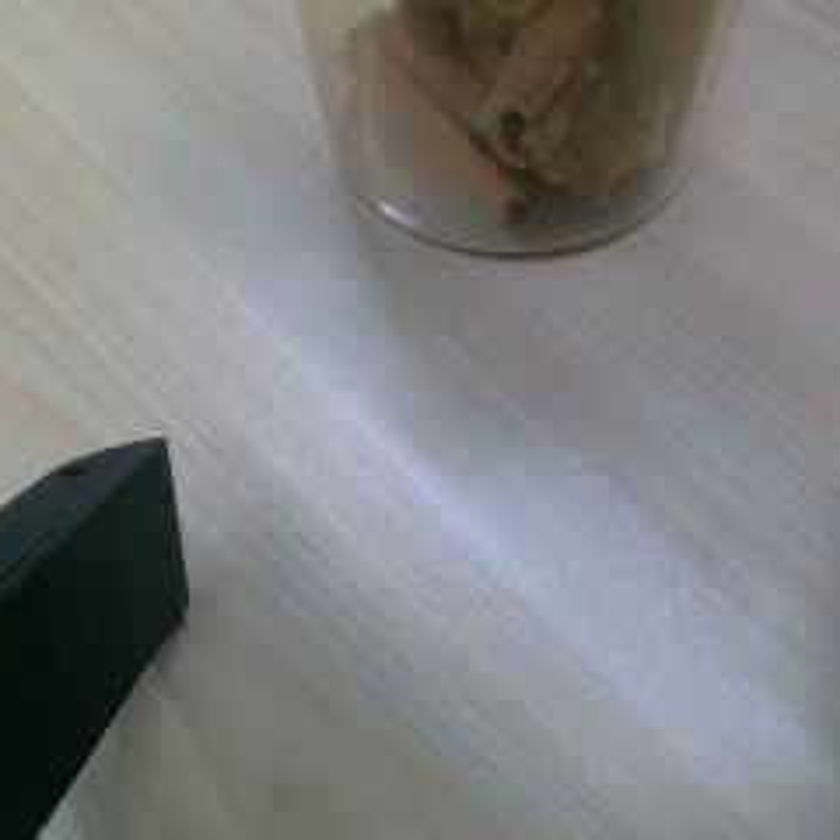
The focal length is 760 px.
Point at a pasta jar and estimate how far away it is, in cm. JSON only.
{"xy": [512, 106], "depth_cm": 9.9}
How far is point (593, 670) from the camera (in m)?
0.092
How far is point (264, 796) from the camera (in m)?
0.086
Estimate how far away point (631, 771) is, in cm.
8.7
